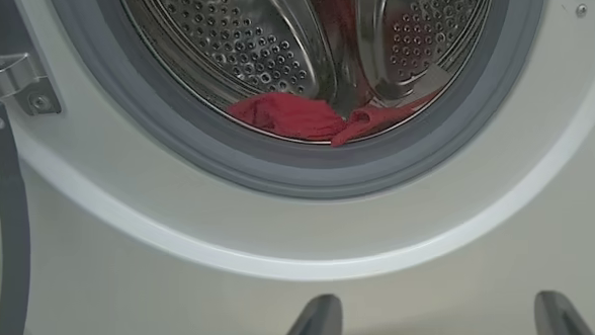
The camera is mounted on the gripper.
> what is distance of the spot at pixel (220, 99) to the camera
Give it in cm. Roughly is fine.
Around 40 centimetres.
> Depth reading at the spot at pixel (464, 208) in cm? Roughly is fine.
Depth: 42 centimetres.
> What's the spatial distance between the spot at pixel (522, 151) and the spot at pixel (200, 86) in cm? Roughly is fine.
Around 25 centimetres, point to point.
